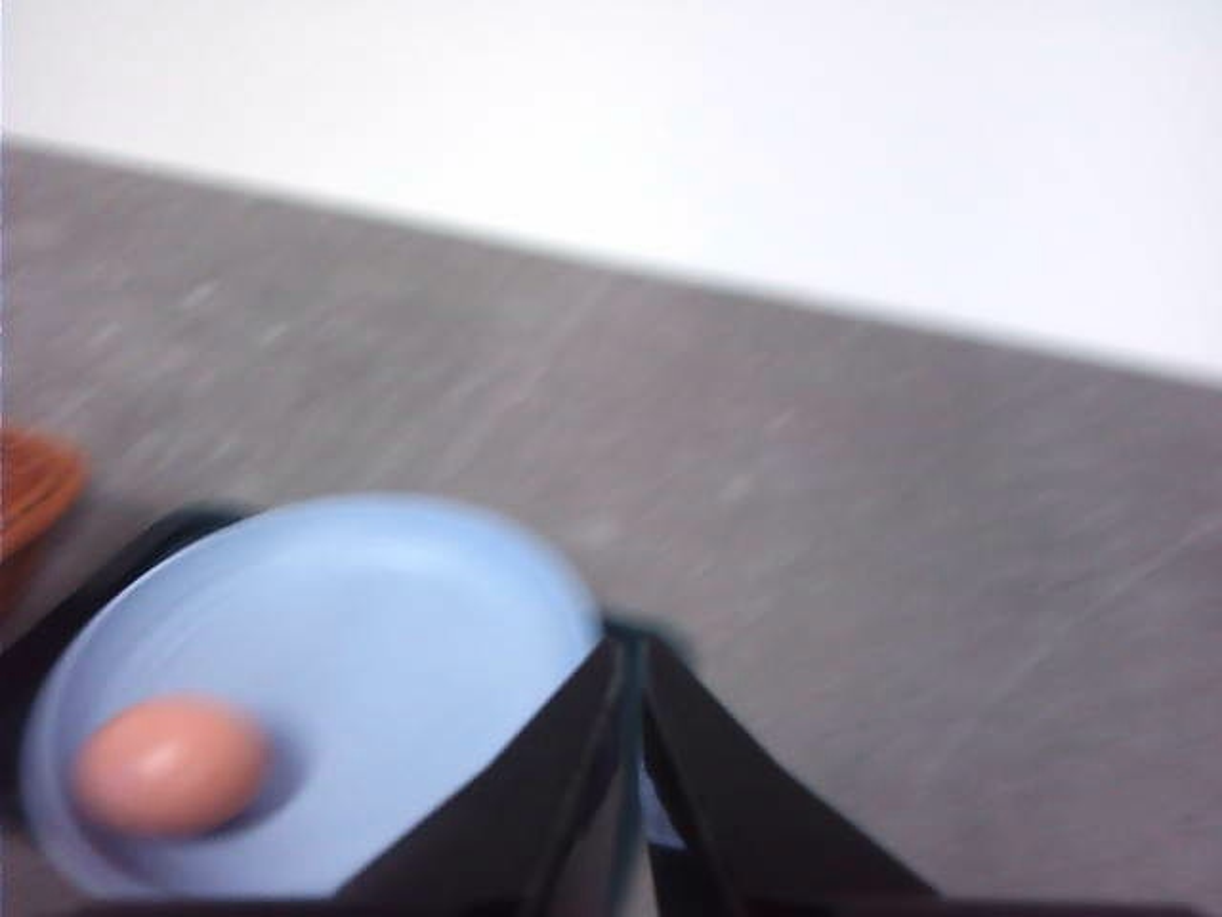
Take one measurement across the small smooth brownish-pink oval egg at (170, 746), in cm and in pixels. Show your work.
Actual size ≈ 4.4 cm
Opposite edges: (170, 698), (170, 835)
Size in the image = 835 - 698 = 137 px
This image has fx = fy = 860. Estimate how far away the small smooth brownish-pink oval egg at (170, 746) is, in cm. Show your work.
Distance from the camera = focal length * actual size / size in the image = 860 * 4.4 / 137 = 27.6 cm
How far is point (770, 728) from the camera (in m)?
0.37
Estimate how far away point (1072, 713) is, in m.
0.39
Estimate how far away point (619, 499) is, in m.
0.48
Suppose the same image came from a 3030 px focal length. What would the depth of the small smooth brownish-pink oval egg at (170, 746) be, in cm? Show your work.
Distance from the camera = focal length * actual size / size in the image = 3030 * 4.4 / 137 = 97.3 cm
